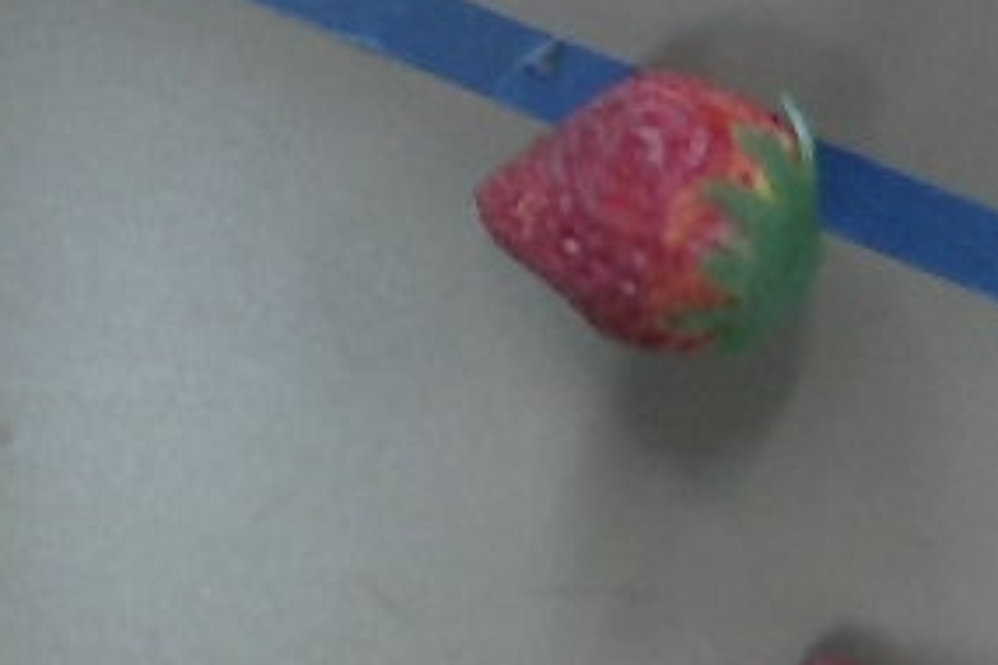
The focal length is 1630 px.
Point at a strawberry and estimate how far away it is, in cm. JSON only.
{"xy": [660, 204], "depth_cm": 17.3}
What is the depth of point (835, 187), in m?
0.194
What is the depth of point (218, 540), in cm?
21.7
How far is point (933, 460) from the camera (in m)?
0.202
